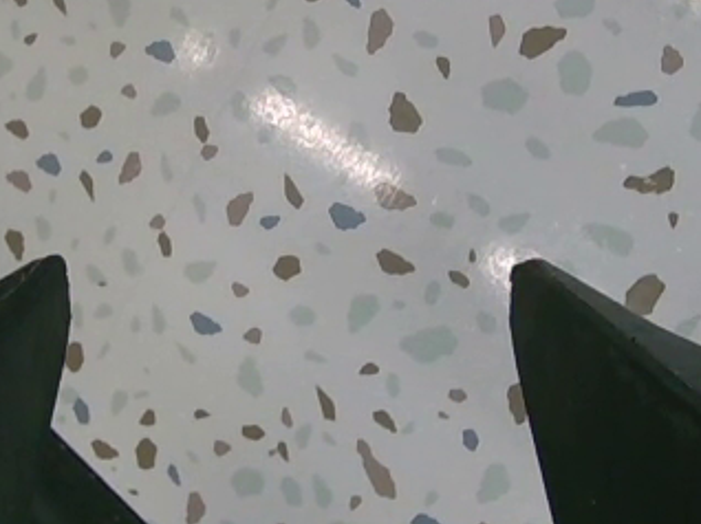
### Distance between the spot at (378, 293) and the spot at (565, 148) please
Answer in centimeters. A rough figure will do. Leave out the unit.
11

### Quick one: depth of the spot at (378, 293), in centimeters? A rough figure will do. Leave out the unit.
42

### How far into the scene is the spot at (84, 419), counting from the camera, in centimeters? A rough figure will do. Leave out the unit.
51

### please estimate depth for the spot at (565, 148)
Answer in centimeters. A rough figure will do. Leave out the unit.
37

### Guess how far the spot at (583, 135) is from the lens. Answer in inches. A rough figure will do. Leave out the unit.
14

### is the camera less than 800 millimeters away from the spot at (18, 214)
yes

